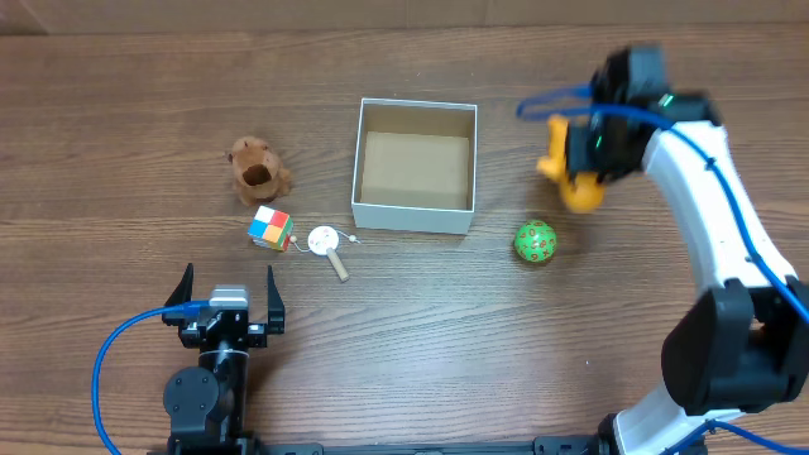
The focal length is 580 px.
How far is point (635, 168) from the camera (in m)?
0.747
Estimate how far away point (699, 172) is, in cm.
51.4
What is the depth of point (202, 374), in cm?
59.7
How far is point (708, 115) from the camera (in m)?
0.554
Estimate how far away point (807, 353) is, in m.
0.450
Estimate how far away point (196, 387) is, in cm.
59.1
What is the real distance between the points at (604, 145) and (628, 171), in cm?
7.5
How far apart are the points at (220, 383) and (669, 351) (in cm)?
44.0
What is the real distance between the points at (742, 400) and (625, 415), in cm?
20.8
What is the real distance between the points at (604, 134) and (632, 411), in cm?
32.4
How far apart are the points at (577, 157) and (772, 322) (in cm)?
31.9
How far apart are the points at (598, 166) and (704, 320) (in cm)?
33.0
